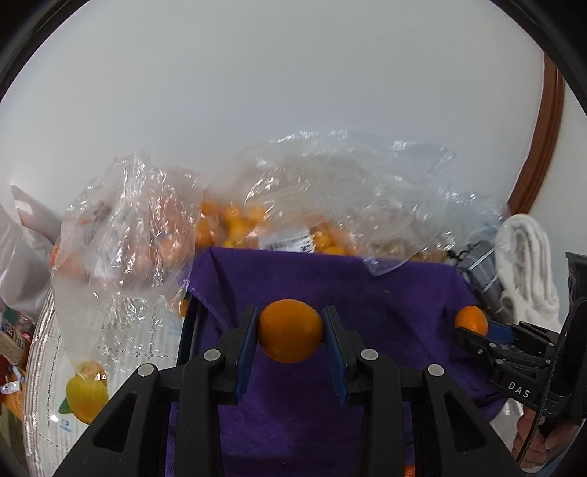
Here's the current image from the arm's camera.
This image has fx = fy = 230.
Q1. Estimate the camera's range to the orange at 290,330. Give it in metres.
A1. 0.102m

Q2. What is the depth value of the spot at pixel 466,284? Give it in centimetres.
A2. 24.2cm

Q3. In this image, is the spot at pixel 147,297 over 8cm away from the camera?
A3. yes

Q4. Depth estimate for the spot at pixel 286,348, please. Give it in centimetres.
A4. 10.1cm

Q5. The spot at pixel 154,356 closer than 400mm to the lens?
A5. yes

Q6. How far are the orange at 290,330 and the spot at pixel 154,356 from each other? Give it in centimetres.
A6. 14.4cm

